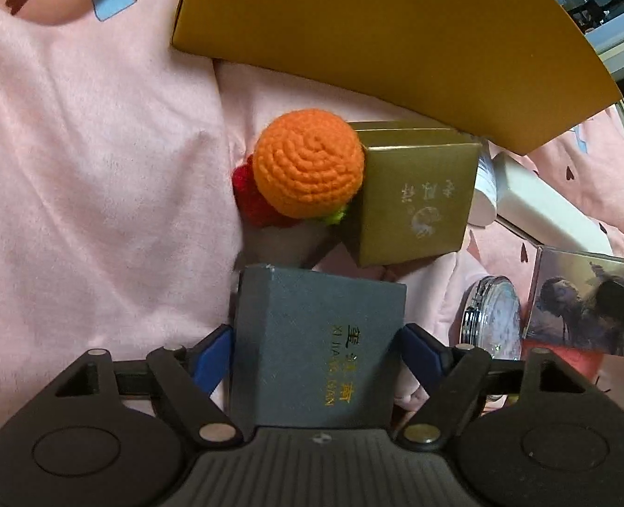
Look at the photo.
When pixel (125, 342) and pixel (544, 109) are compared by distance to the camera, the closer is pixel (125, 342).
The distance between the lens and pixel (567, 309) is 15.9 centimetres.
The distance from pixel (357, 280) to pixel (451, 143) is 7.1 centimetres.
The range from the camera to pixel (357, 280) is 13.7 centimetres.
Comparing how far pixel (310, 45) and pixel (168, 288) are from the camera, the nearer is pixel (168, 288).
From the viewpoint of this photo, pixel (451, 143) is 13.5 centimetres away.
